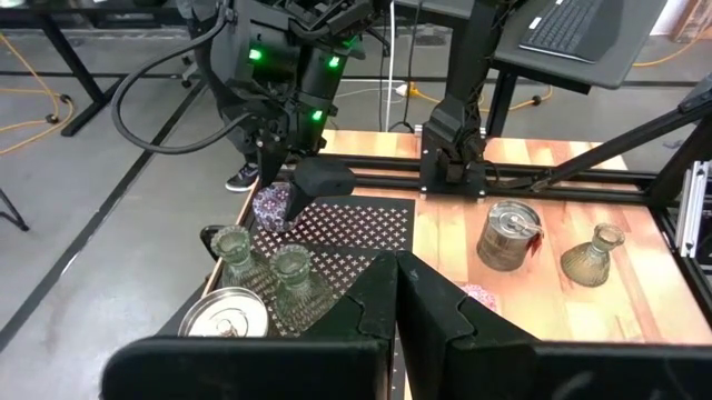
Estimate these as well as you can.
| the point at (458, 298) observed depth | 74mm |
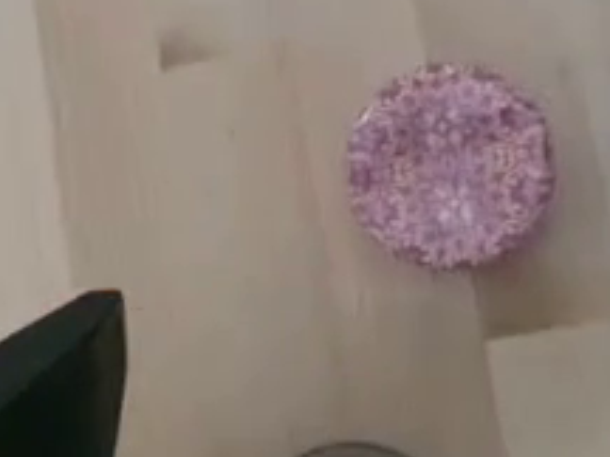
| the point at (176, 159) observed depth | 329mm |
